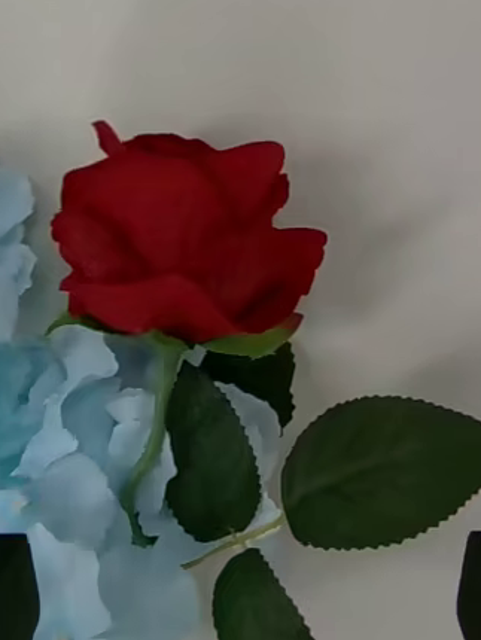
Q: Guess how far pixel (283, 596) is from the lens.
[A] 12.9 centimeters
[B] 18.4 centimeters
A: B
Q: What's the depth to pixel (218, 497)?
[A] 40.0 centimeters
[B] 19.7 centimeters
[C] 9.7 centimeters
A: B
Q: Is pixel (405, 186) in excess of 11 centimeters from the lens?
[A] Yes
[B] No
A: A
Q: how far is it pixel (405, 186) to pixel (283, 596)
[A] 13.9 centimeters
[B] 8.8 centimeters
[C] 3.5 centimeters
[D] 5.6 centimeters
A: A
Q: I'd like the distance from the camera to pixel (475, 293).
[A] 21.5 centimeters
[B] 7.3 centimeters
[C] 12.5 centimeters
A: A
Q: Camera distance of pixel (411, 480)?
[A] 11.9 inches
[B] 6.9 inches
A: B
